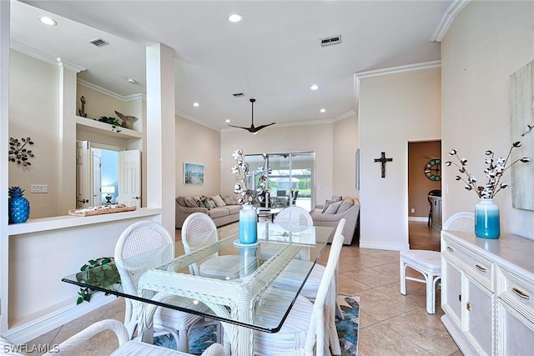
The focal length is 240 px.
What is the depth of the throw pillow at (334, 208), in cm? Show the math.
Edge pixels: (323, 213), (341, 201)
Actual size ~ 44.3 cm
Apparent size = sqrt((341 - 323)**2 + (213 - 201)**2) = 22 px
Distance from the camera = focal length * actual size / apparent size = 240 * 44.3 / 22 = 483.3 cm
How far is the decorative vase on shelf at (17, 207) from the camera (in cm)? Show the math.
Edge pixels: (18, 186), (19, 223)
Actual size ~ 29.2 cm
Apparent size = sqrt((19 - 18)**2 + (223 - 186)**2) = 37 px
Distance from the camera = focal length * actual size / apparent size = 240 * 29.2 / 37 = 189.4 cm
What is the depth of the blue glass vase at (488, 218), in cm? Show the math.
Edge pixels: (487, 198), (487, 239)
Actual size ~ 28.6 cm
Apparent size = 239 - 198 = 41 px
Distance from the camera = focal length * actual size / apparent size = 240 * 28.6 / 41 = 167.4 cm
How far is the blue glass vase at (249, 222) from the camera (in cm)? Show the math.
Edge pixels: (248, 204), (248, 244)
Actual size ~ 32.6 cm
Apparent size = 244 - 204 = 40 px
Distance from the camera = focal length * actual size / apparent size = 240 * 32.6 / 40 = 195.6 cm
